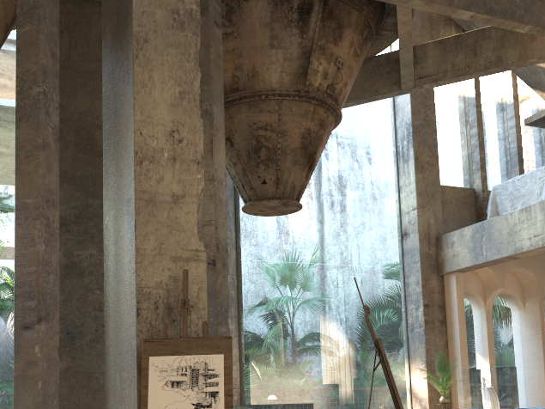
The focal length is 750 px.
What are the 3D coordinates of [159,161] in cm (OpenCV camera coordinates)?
(-96, -35, 646)

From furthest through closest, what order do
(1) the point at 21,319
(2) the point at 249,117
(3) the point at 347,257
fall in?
(3) the point at 347,257
(2) the point at 249,117
(1) the point at 21,319

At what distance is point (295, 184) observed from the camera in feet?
33.2

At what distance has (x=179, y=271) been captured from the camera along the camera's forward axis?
247 inches

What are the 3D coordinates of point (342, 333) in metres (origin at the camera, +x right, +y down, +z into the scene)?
(5.11, 9.32, 54.22)

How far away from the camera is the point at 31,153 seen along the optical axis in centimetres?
751

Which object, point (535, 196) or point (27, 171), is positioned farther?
point (535, 196)

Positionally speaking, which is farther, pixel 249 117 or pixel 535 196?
pixel 535 196

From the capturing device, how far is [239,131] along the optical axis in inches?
392

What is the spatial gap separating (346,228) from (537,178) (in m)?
44.2

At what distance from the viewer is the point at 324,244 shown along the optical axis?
186 ft

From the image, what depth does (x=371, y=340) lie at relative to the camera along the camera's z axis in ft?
179

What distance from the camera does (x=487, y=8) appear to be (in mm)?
9913

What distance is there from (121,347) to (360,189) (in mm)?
54179

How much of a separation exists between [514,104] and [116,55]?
10.7m

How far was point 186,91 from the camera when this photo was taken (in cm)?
675

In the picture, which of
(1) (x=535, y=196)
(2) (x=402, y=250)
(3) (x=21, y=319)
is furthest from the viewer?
(2) (x=402, y=250)

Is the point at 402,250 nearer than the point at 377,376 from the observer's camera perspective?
Yes

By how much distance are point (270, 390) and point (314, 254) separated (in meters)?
10.3

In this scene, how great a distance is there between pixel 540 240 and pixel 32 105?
798 cm

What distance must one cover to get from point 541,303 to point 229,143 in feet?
25.3

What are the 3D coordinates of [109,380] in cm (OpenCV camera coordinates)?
(-149, 159, 667)

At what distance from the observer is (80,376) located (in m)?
9.41
